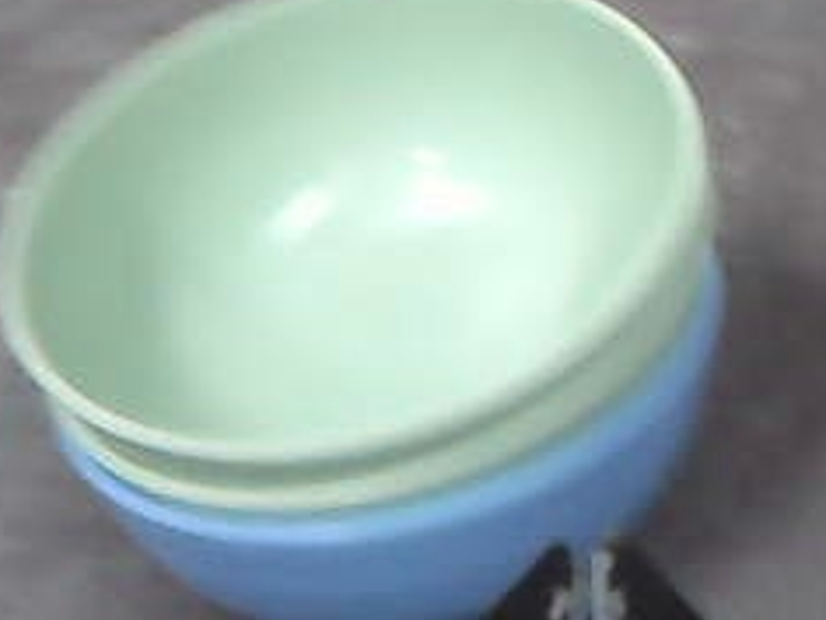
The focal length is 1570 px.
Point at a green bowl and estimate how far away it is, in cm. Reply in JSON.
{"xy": [372, 229], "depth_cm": 38.3}
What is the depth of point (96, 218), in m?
0.334
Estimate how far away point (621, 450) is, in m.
0.290
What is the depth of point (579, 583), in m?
0.122
